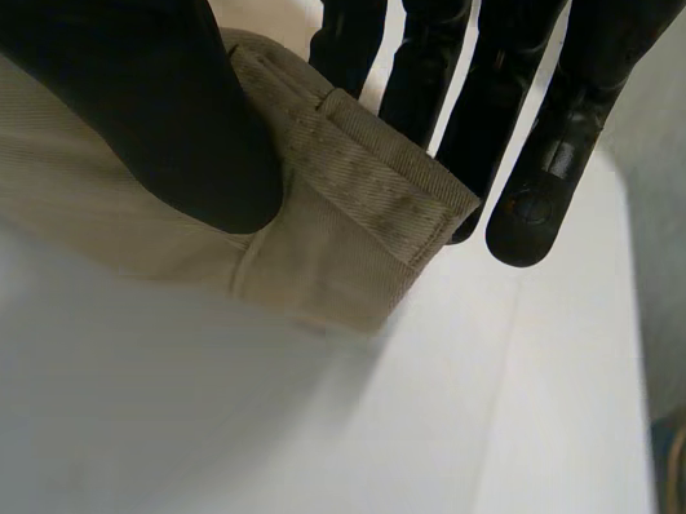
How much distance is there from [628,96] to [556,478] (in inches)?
18.82

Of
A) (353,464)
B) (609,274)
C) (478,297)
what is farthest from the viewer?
(609,274)

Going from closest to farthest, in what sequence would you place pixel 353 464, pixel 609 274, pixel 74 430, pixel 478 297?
pixel 74 430, pixel 353 464, pixel 478 297, pixel 609 274

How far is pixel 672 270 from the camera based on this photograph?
0.679 m

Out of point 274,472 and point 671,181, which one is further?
point 671,181

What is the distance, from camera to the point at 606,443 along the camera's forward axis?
1.249 feet

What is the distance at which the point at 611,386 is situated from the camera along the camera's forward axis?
414 millimetres

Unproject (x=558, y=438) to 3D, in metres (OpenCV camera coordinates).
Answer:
(0.149, 0.126, 0.347)

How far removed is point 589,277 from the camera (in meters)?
0.457

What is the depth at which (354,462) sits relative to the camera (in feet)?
0.784

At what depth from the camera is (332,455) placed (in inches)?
9.19

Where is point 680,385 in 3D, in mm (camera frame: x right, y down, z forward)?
(520, 199, 762)

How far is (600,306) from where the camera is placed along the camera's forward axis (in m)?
0.449

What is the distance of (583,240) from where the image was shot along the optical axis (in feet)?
1.561

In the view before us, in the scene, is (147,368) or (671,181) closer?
(147,368)

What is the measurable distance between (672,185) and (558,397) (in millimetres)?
419

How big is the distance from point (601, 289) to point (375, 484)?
1.061ft

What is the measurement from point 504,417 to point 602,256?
0.819 feet

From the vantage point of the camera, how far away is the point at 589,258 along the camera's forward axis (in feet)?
1.542

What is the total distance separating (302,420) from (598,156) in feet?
1.679

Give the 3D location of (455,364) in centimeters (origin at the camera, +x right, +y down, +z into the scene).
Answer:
(6.8, 6.6, 30.8)

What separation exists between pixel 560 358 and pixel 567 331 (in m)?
0.031
